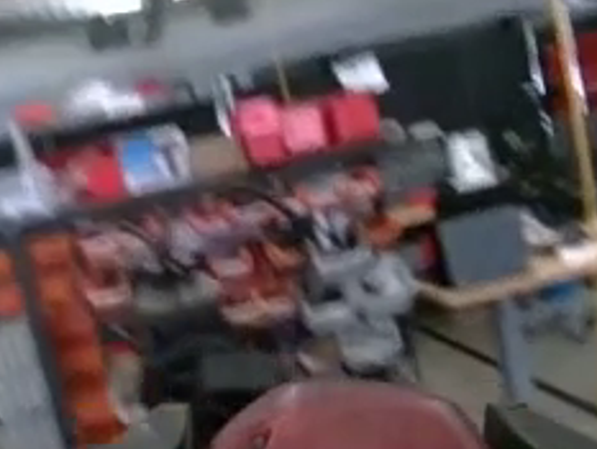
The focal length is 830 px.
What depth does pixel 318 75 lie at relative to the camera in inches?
197.34

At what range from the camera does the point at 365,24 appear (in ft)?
16.98

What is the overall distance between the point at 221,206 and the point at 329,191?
29.4 cm

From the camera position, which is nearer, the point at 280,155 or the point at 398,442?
the point at 398,442

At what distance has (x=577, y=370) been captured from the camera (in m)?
3.73

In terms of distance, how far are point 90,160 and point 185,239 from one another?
0.38 metres

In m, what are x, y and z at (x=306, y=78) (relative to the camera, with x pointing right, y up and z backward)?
(0.038, 0.858, -5.003)

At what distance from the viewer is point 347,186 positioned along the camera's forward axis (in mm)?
2267

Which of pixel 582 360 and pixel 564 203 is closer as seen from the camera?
pixel 564 203

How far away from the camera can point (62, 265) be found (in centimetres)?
246.9

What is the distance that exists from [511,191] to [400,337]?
496 mm

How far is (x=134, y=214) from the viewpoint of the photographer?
7.334ft

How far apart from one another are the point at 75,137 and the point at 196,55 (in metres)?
1.26

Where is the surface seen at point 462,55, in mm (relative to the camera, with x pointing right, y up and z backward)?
(964, 993, -5049)

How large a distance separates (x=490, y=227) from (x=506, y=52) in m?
3.05

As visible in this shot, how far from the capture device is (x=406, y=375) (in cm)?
228.9

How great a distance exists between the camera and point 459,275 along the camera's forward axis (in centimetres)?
227.4

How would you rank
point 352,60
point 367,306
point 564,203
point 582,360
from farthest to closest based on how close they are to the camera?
point 352,60 → point 582,360 → point 564,203 → point 367,306

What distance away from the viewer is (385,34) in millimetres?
5168

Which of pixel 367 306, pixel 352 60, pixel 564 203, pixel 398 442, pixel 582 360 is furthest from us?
pixel 352 60

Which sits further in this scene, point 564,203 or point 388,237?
point 564,203

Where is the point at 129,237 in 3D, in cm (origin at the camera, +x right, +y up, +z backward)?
(-46.5, -3.7, -224.8)

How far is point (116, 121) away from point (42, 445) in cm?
198.8
